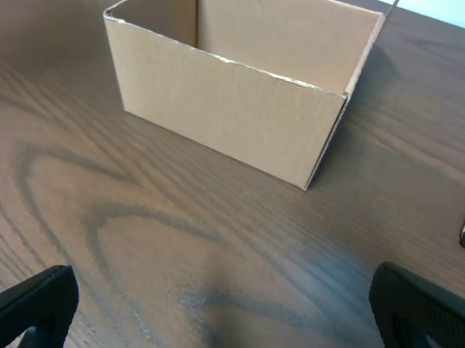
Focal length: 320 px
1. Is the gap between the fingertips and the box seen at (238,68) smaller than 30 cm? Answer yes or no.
Yes.
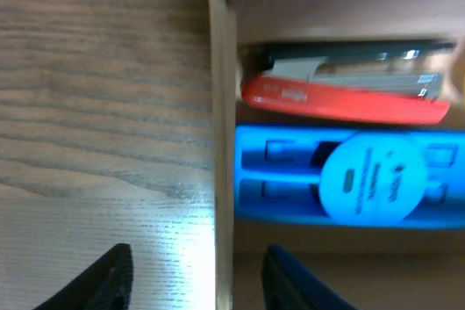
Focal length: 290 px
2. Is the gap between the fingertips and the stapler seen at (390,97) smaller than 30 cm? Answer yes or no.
Yes.
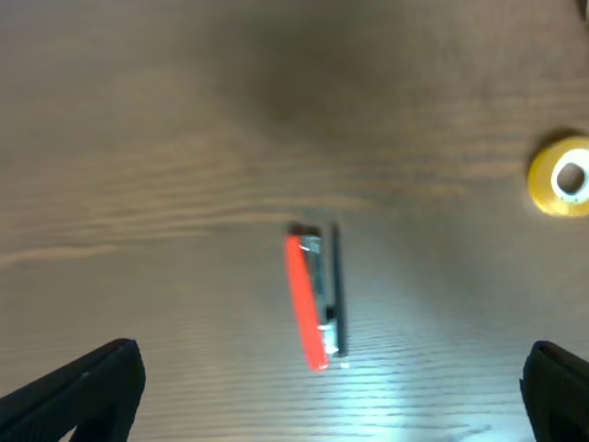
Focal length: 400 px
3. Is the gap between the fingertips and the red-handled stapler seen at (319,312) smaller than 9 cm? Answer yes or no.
No.
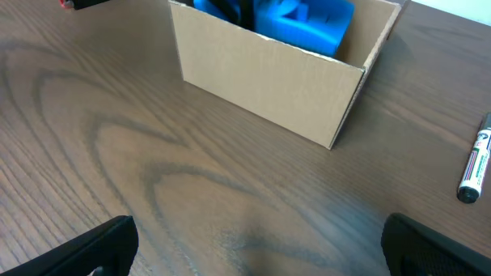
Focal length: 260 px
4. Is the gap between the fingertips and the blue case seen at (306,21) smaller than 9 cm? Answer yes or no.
No.
